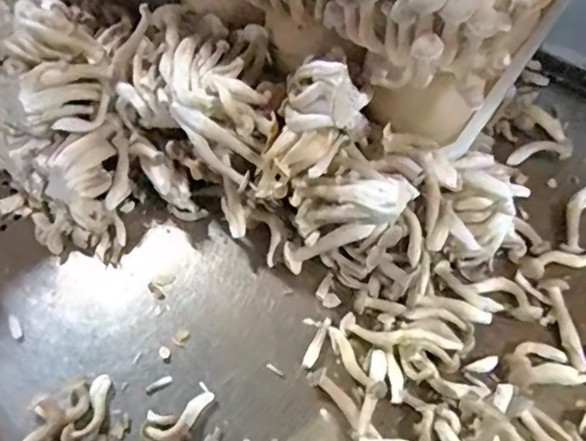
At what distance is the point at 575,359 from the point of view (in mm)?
559

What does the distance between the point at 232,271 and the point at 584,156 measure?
1.606 ft

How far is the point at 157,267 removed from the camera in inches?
25.46

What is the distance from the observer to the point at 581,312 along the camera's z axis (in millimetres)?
603

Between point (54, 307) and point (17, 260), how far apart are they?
0.090 meters

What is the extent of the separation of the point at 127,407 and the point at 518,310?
0.425 meters

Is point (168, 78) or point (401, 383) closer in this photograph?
point (401, 383)

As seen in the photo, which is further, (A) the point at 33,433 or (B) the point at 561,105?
(B) the point at 561,105

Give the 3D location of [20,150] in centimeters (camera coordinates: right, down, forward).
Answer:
(-33.3, -8.5, 66.8)

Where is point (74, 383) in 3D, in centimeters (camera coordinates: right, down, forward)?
(-22.3, 16.6, 55.7)

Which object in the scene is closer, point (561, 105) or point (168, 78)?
point (168, 78)

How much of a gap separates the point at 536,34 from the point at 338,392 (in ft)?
1.666

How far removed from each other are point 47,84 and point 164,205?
0.637ft

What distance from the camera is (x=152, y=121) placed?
0.649 m

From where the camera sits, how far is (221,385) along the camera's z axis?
56.4 cm

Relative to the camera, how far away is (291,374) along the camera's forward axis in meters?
0.566

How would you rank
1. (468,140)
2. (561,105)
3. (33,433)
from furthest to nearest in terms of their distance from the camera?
(561,105) > (468,140) > (33,433)

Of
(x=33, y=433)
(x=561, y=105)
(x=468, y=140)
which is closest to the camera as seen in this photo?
(x=33, y=433)

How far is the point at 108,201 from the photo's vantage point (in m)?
0.671

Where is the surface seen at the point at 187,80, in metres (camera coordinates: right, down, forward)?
(-0.118, -0.157, 0.611)

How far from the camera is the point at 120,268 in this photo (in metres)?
0.649

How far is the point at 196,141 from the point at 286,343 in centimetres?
23.7

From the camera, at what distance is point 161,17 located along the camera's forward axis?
0.668m
